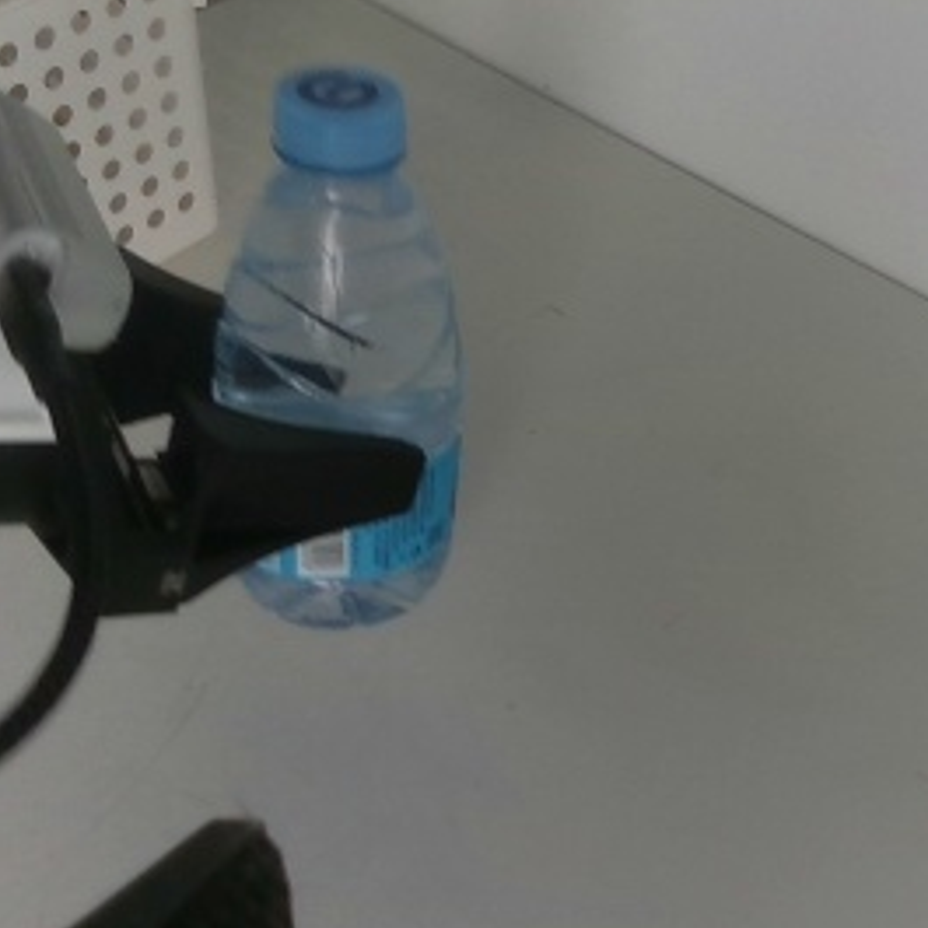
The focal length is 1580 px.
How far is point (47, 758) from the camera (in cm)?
50.1
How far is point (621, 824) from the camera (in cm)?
49.7
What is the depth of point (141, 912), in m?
0.098
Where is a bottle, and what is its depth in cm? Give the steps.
Pixel: (337, 327)
Edges: (218, 346), (456, 346)
Span in pixels = 456 − 218 = 238 px
Physical span ≈ 6.8 cm
Distance from the camera = focal length × physical span / span in pixels = 1580 × 6.8 / 238 = 45.1 cm
